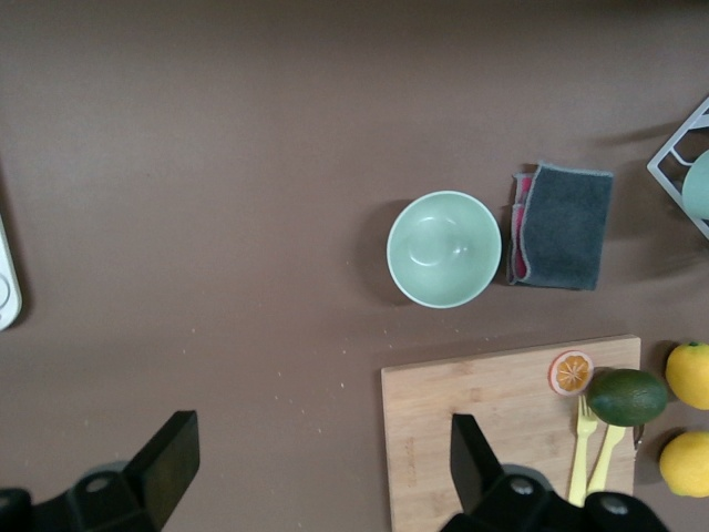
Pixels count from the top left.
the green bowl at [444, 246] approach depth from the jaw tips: 31.7 cm
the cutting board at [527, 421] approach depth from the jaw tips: 34.6 cm
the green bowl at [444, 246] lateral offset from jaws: Right 11.0 cm
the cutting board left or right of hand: Right
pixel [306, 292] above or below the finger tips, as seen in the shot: Above
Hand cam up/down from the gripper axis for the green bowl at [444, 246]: Up
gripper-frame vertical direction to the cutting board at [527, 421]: Down
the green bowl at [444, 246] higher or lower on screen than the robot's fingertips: Higher
